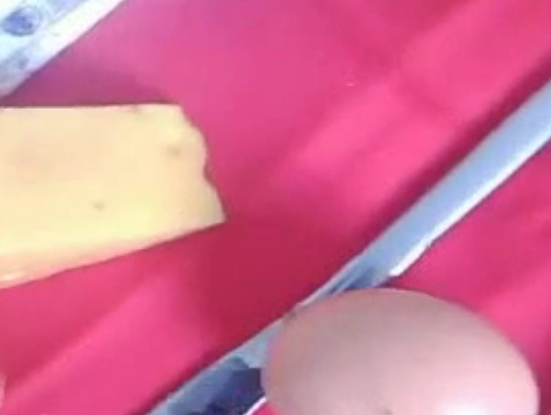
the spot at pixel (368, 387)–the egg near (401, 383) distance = 0.7 cm
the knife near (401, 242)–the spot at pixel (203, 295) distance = 5.0 cm
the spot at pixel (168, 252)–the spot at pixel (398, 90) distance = 7.2 cm
